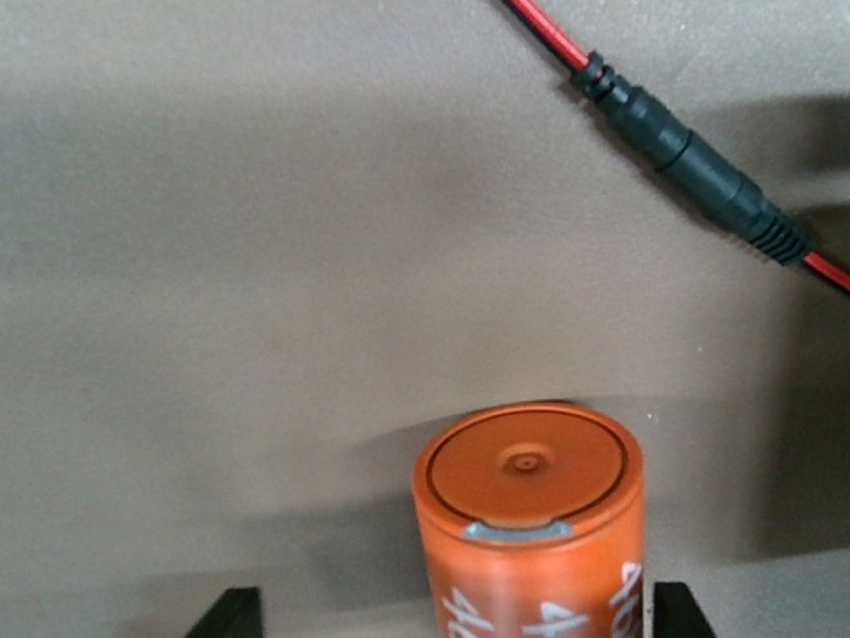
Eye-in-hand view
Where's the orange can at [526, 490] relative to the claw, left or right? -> I'd say right.
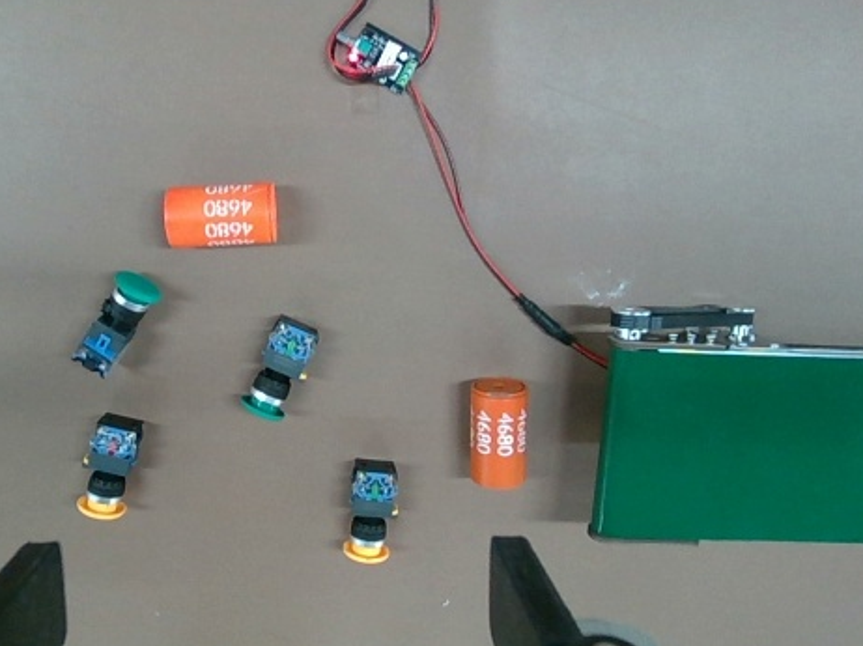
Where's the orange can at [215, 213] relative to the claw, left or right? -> I'd say left.
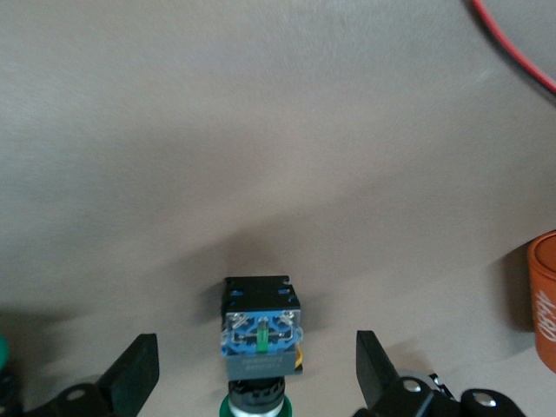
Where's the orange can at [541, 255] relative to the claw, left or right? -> I'd say right.
